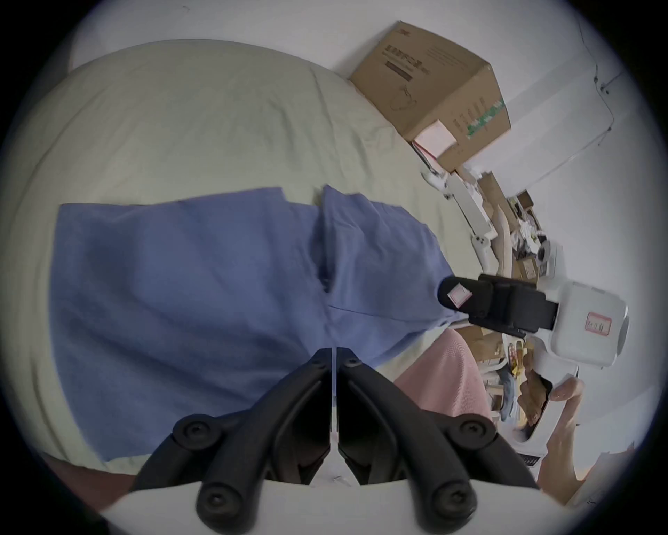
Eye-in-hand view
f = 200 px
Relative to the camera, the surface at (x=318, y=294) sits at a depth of 162 millimetres.
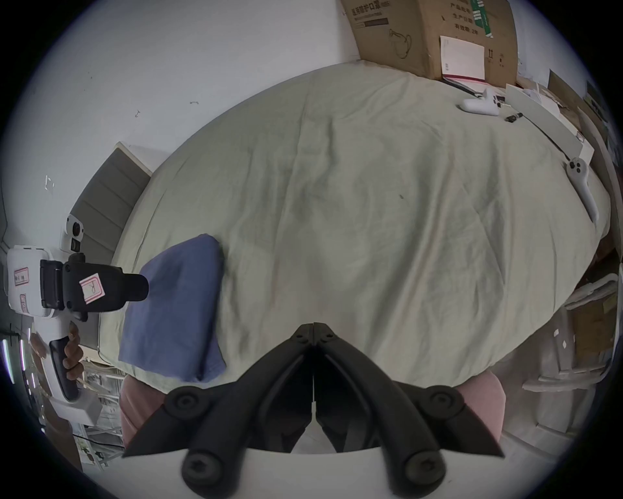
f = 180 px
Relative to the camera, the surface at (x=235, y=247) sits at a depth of 219 millimetres.
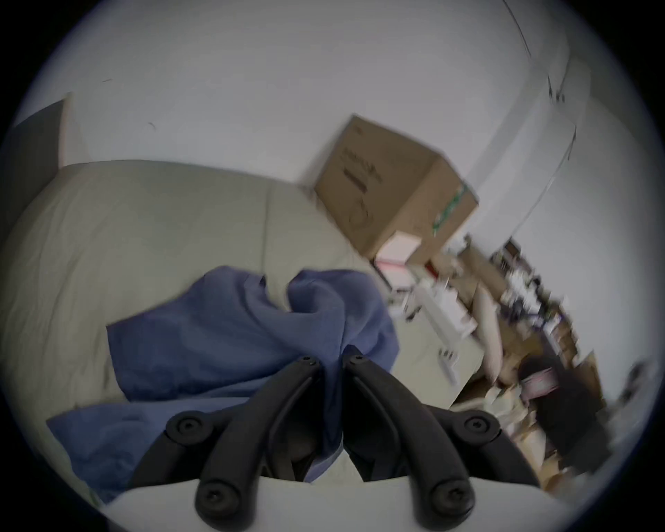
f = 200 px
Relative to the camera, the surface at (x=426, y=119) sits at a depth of 869 millimetres.
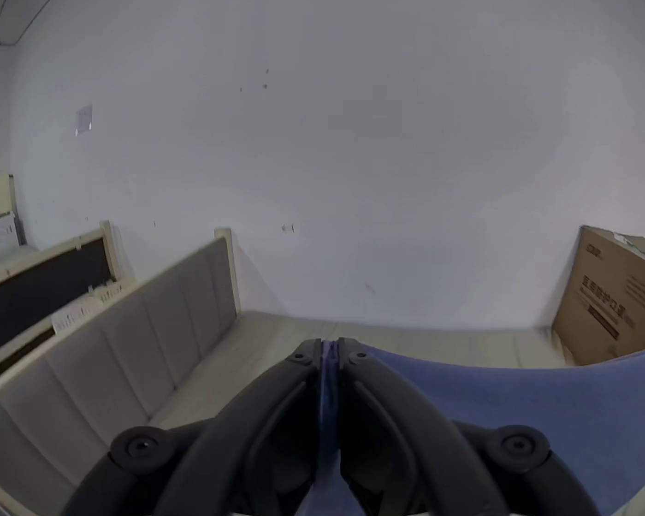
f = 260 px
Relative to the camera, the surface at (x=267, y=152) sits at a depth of 904 millimetres.
